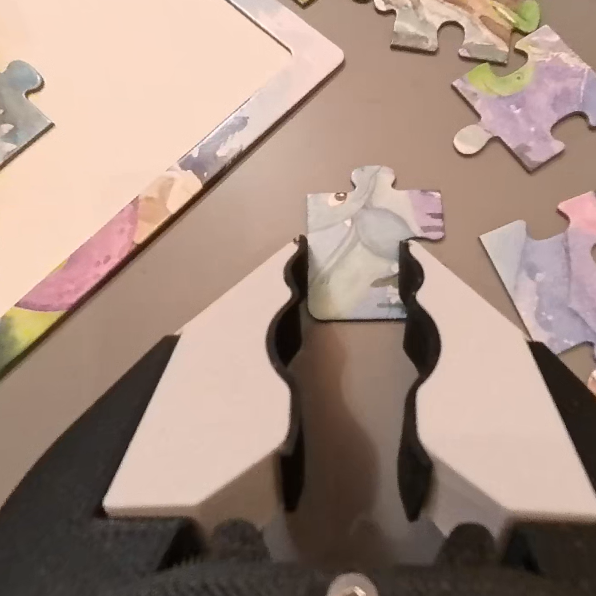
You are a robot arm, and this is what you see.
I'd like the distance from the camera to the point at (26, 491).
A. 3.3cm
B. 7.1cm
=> B.
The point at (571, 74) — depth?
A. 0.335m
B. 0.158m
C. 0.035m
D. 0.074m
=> B.
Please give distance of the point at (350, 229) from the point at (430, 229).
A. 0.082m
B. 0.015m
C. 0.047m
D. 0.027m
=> D.
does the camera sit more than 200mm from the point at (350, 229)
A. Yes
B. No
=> B.
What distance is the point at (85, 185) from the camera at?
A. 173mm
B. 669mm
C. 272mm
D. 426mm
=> A.
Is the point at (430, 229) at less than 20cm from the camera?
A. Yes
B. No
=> A.
